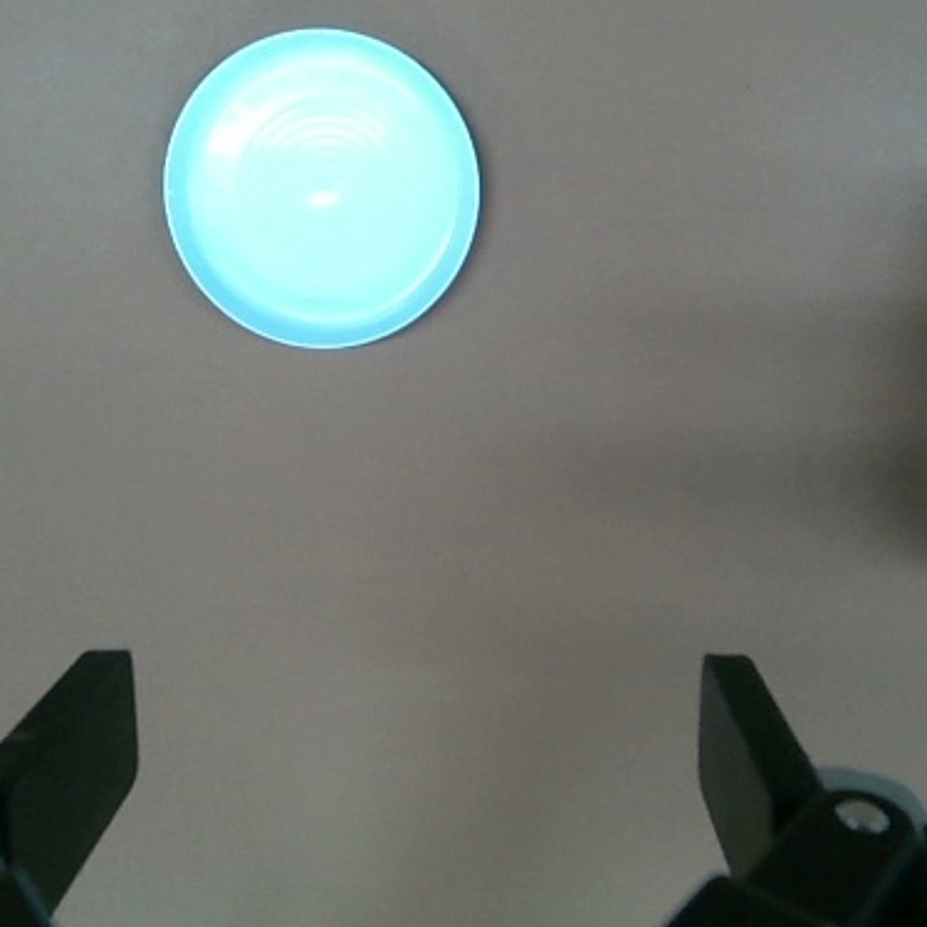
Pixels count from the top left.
Test: the blue plate width greater than 6 inches? (Y/N) Answer: Y
How far away does the blue plate sit from the point where this was shot? Round it. Write numbers in words. Answer: Twenty-two inches
